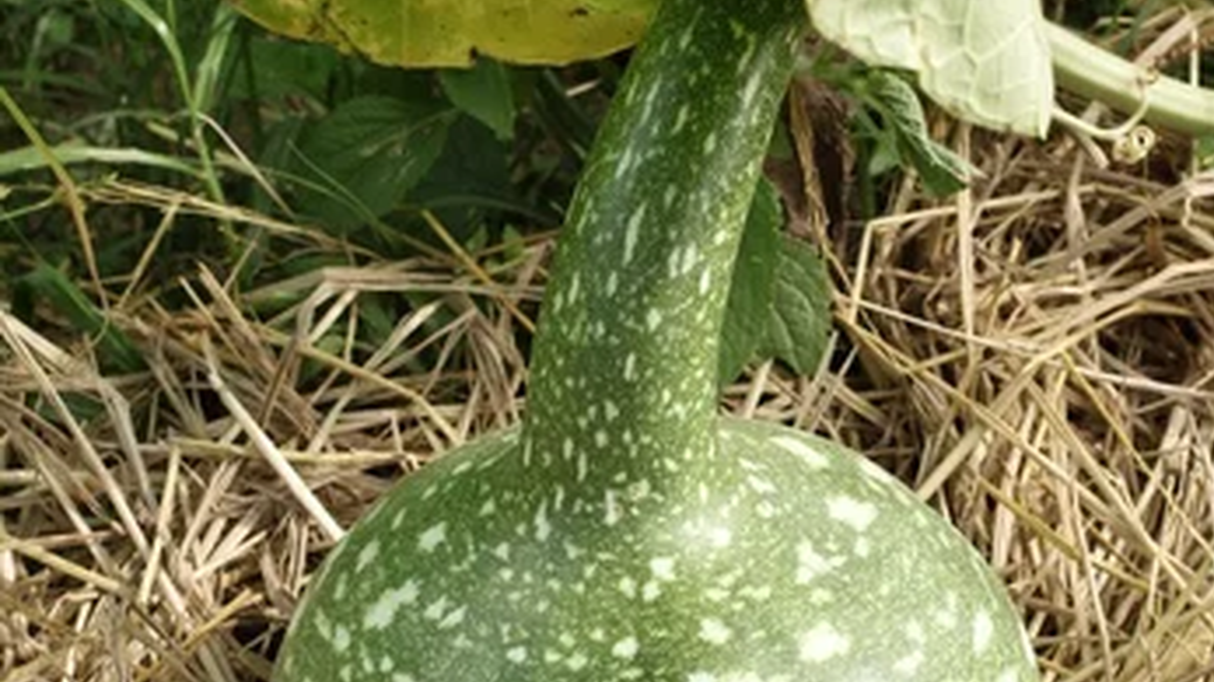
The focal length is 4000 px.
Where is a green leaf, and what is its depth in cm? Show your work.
Position in the image: (750, 285)
Edges: (729, 382), (767, 183)
Apparent span = sqrt((767 - 729)**2 + (382 - 183)**2) = 203 px
Actual span ~ 5.5 cm
Distance from the camera = focal length * actual span / apparent span = 4000 * 5.5 / 203 = 108.4 cm
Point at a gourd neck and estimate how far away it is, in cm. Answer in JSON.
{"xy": [662, 229], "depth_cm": 94.0}
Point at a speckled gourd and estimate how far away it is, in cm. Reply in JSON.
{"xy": [655, 680], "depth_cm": 95.6}
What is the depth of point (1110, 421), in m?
1.16
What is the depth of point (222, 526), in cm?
113.4
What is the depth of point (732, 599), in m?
0.97
